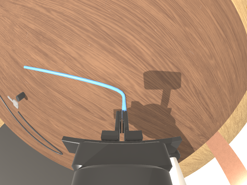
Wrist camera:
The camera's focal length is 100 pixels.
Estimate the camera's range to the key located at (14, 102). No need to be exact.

Approximately 7 in.

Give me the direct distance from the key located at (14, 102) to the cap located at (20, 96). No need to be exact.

Approximately 3 in.

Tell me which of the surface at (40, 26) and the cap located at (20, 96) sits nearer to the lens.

The surface at (40, 26).

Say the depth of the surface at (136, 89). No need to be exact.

Approximately 7 in.

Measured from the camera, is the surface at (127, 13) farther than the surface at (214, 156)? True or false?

False.

